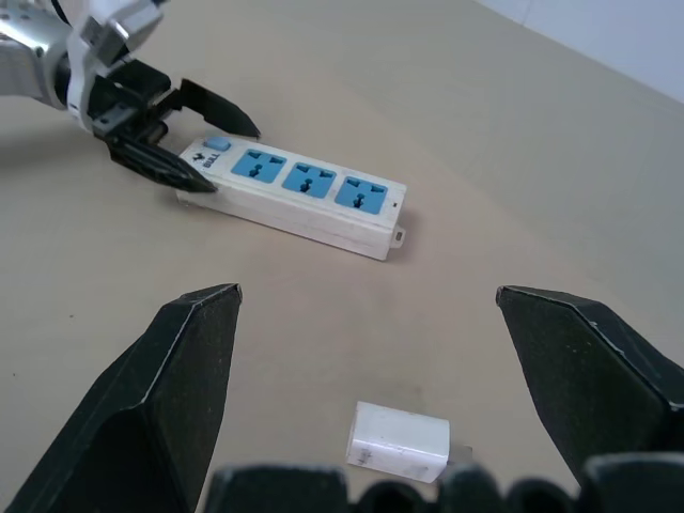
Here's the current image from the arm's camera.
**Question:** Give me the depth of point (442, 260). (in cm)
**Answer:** Point (442, 260) sits about 33.0 centimetres away.

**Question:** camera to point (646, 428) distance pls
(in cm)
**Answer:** It's about 5.9 centimetres away.

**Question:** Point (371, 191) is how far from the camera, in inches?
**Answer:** The camera is 12.5 inches from point (371, 191).

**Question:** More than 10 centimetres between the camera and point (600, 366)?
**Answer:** No

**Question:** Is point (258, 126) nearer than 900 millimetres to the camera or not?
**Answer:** Yes

